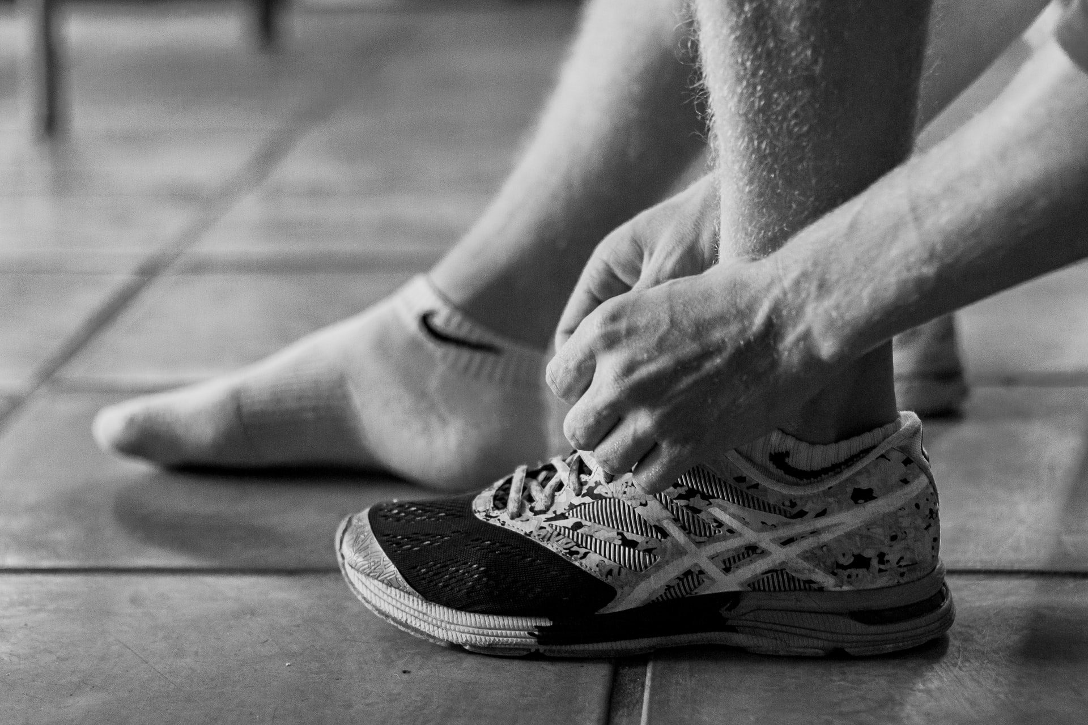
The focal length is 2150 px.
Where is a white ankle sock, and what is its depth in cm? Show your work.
Location: (362, 400)
Edges: (95, 423), (545, 387)
Size in pixels = √((545 - 95)² + (423 - 387)²) = 451 px
Actual size ≈ 26.8 cm
Distance from the camera = focal length × actual size / size in pixels = 2150 × 26.8 / 451 = 127.8 cm
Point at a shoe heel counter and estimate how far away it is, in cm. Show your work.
Location: (923, 503)
Edges: (917, 426), (930, 570)
Size in pixels = √((930 - 917)² + (570 - 426)²) = 145 px
Actual size ≈ 6.8 cm
Distance from the camera = focal length × actual size / size in pixels = 2150 × 6.8 / 145 = 100.8 cm
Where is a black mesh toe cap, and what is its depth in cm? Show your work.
Location: (480, 562)
Edges: (369, 519), (602, 605)
Size in pixels = √((602 - 369)² + (605 - 519)²) = 248 px
Actual size ≈ 11.9 cm
Distance from the camera = focal length × actual size / size in pixels = 2150 × 11.9 / 248 = 103.2 cm
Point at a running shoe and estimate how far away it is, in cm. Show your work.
Location: (667, 561)
Edges: (340, 565), (937, 552)
Size in pixels = √((937 - 340)² + (565 - 552)²) = 597 px
Actual size ≈ 28.1 cm
Distance from the camera = focal length × actual size / size in pixels = 2150 × 28.1 / 597 = 101.2 cm
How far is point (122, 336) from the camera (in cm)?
158.6
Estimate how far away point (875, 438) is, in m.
0.99
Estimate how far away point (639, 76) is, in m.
1.23
